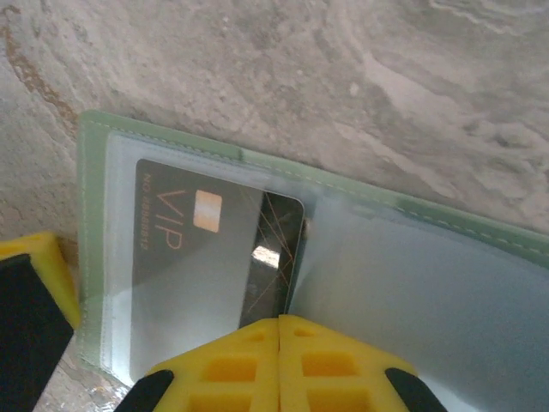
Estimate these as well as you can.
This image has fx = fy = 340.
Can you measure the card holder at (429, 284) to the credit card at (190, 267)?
71 mm
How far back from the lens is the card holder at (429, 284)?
82 mm
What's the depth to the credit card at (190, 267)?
109 mm
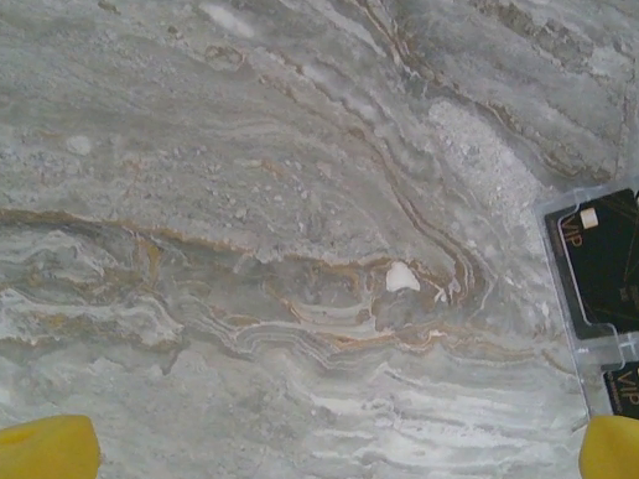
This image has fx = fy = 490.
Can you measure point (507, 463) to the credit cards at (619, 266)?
137 mm
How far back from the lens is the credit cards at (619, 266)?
289 mm
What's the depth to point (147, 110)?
253 mm
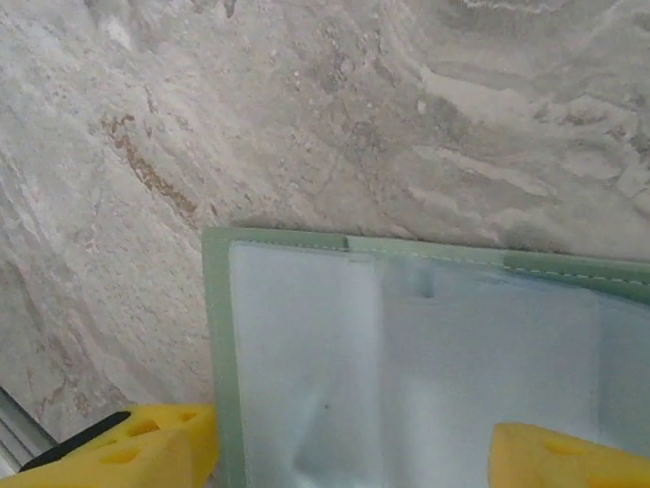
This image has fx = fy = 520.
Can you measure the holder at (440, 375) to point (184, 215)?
117 mm
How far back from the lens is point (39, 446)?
399 mm
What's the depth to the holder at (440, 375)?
116 mm
